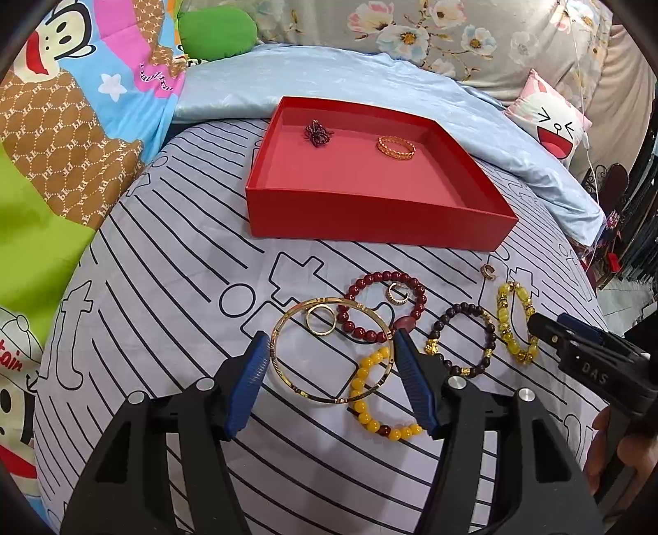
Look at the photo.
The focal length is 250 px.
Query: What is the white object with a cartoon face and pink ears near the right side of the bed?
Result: It is a pillow shaped like a cat.
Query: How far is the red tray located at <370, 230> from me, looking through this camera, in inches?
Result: Around 8 inches.
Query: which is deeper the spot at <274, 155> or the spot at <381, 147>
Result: The spot at <381, 147>.
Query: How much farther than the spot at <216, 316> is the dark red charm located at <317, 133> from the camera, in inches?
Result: Around 6 inches.
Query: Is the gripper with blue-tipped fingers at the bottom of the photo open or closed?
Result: The gripper is open.
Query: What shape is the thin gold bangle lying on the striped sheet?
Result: A round ring
